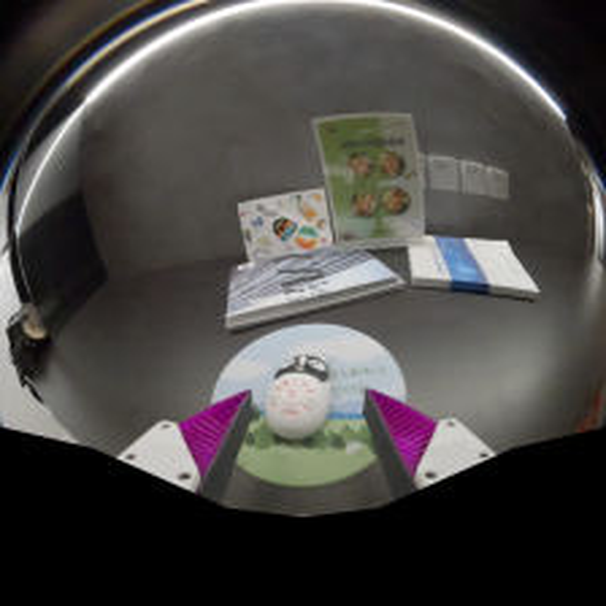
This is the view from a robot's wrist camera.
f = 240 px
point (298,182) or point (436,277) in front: point (436,277)
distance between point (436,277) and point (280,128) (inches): 18.7
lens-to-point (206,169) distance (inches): 20.1
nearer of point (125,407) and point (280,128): point (125,407)
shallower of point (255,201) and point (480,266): point (480,266)
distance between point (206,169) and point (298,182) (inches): 9.8
